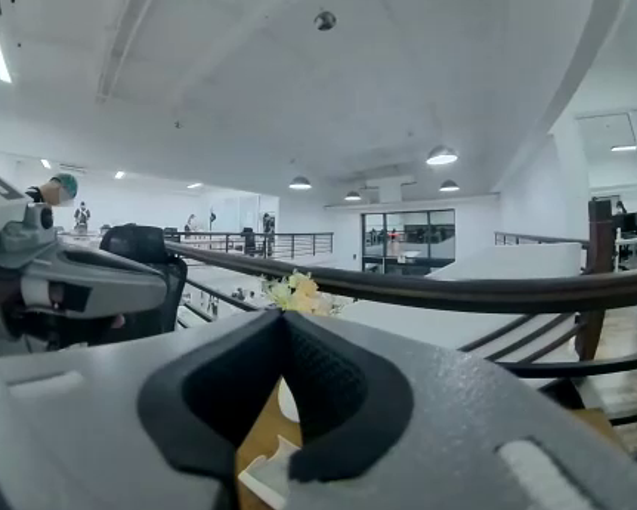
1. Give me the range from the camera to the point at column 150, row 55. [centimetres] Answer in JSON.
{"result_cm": 170.0}
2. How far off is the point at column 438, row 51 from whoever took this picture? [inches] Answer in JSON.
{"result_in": 79.9}
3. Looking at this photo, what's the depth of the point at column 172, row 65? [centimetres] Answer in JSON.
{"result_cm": 200.9}
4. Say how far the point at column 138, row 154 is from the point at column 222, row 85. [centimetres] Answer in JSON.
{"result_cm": 233.6}
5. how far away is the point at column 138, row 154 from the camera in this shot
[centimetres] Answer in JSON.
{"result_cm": 322.6}
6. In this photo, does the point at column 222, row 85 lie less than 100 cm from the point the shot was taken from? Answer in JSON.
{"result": false}
